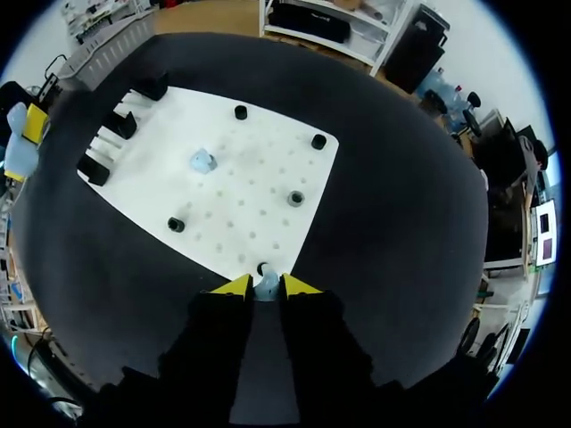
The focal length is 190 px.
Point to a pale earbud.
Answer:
(265, 283)

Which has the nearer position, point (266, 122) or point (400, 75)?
point (266, 122)

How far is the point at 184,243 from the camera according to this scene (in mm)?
144

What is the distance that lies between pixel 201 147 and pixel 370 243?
0.184 m

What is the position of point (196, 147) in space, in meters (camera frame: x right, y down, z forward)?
(-0.073, -0.058, 0.163)

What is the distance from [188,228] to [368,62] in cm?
192.0

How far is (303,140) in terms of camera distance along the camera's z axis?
0.172 m

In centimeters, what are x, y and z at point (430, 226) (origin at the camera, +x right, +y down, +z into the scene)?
(18.7, 2.2, 16.7)

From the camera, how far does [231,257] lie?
0.477 feet

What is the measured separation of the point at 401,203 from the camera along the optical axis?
17.0cm

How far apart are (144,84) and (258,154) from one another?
174mm

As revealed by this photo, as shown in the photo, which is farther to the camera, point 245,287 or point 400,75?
point 400,75

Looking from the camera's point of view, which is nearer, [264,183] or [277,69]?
[264,183]

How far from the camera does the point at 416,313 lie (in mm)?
144

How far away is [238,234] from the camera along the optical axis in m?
0.149

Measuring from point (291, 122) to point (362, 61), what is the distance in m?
1.983

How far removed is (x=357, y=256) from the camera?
0.156 m

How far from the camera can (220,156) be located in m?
0.163
